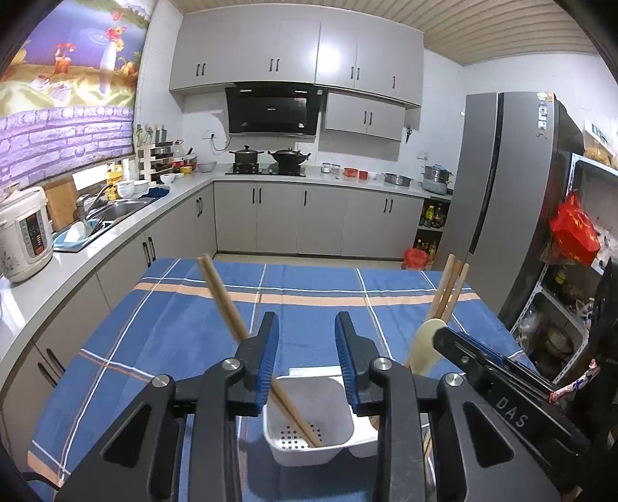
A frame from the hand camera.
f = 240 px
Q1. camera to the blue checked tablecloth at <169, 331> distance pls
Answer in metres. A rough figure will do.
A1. 0.33 m.

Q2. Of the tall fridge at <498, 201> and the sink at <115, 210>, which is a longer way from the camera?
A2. The tall fridge.

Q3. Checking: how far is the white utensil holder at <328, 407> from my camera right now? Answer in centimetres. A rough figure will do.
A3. 20 cm.

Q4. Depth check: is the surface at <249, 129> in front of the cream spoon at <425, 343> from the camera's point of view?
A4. Nope.

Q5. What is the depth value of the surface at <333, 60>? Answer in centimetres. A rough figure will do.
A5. 159 cm.

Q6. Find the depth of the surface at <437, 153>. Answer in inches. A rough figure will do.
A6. 94 in.

